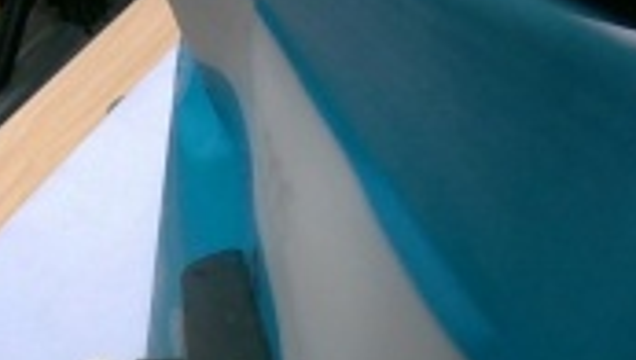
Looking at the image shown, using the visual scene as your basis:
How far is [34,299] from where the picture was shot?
0.452 m

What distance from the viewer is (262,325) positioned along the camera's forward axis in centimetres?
8.9

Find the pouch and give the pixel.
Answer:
(571, 336)

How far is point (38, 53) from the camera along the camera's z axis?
1.633m

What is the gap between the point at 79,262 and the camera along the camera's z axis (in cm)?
47.4

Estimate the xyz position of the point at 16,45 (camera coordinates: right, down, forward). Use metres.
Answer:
(-0.601, -0.271, 1.550)

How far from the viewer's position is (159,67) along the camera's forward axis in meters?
0.611

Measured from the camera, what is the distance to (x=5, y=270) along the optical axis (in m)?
0.464

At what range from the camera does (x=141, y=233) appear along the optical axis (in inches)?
19.52

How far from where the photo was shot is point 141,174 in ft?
1.741

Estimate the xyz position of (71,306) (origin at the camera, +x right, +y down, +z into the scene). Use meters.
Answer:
(-0.145, 0.074, 0.452)
